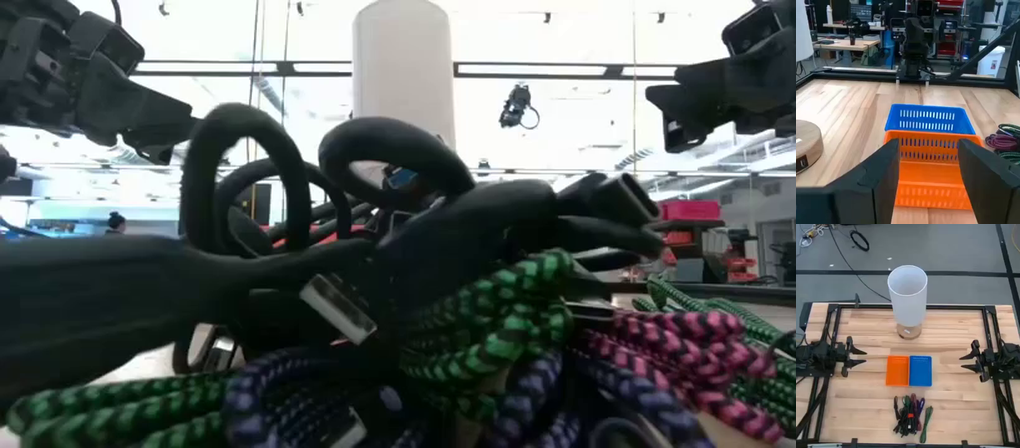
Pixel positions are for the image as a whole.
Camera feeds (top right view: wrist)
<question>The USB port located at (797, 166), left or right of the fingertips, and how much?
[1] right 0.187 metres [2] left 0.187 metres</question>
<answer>2</answer>
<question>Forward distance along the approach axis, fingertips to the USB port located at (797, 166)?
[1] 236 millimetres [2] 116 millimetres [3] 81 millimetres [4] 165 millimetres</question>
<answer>4</answer>
